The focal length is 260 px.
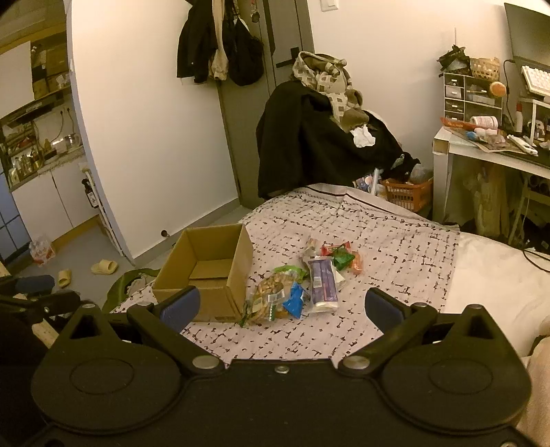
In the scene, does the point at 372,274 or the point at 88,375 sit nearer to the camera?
the point at 88,375

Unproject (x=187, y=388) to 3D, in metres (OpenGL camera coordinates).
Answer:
(-0.021, -0.036, -0.046)

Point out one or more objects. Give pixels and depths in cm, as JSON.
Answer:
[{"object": "orange basket", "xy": [407, 194], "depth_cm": 67.1}, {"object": "nut bag", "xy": [268, 299], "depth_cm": 44.3}, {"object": "patterned bedspread", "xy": [395, 254], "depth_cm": 52.9}, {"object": "purple bar pack", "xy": [323, 280], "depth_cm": 45.9}]

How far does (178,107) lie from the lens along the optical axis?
4.578 feet

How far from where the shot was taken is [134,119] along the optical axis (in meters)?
1.20

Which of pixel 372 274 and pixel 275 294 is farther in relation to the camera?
pixel 372 274

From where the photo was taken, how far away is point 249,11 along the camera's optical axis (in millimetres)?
1077

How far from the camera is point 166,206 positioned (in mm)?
1521

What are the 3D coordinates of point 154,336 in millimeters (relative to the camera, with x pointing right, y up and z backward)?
(-37, -32, -63)

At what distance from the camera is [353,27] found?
2.776 ft

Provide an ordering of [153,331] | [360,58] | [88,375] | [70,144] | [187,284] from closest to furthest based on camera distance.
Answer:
[88,375]
[153,331]
[187,284]
[360,58]
[70,144]

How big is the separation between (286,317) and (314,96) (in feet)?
2.04

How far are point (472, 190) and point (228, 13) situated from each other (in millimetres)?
1555

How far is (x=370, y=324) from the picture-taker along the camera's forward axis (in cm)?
38.5

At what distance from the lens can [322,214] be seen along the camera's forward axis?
721 millimetres

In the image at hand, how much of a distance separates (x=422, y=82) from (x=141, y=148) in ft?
4.85

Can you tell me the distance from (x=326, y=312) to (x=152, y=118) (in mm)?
1438

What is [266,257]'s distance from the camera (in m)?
0.61
